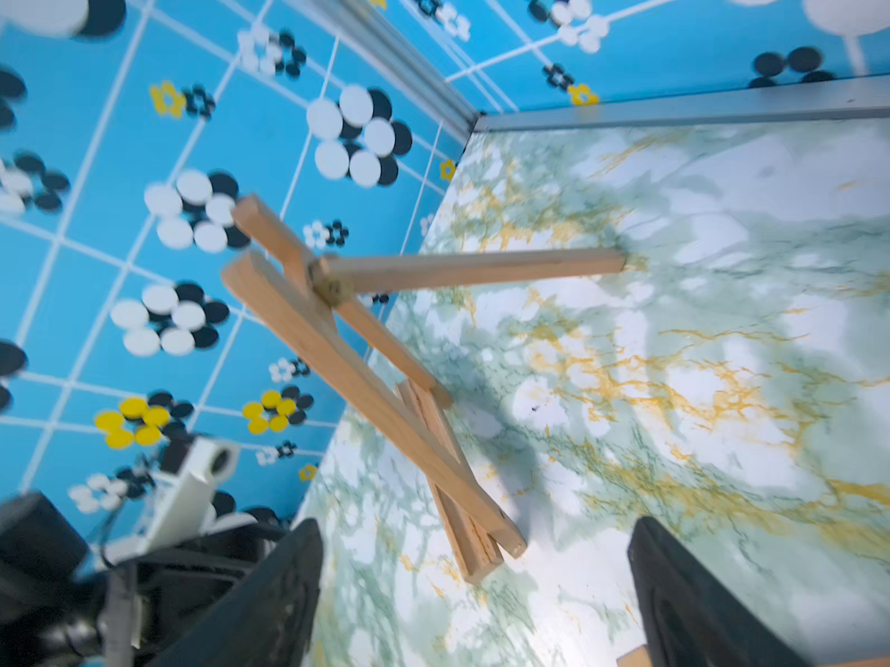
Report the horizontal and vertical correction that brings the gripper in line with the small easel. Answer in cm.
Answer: left by 7.5 centimetres / up by 2.7 centimetres
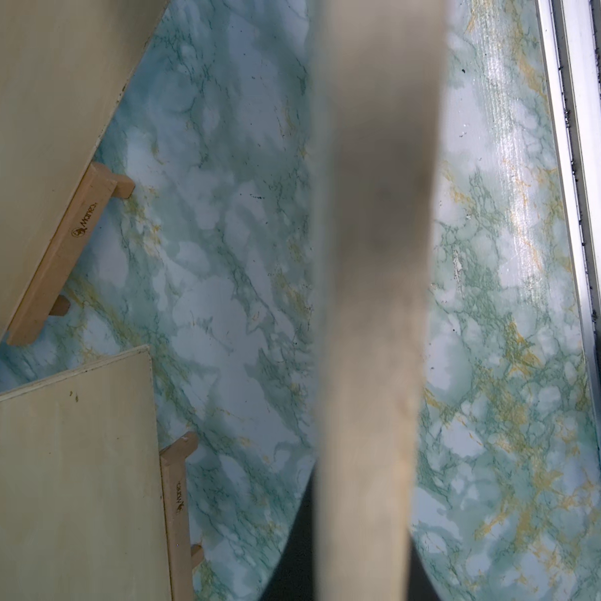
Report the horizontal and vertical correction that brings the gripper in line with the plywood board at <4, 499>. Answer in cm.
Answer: left by 21.9 centimetres / down by 12.7 centimetres
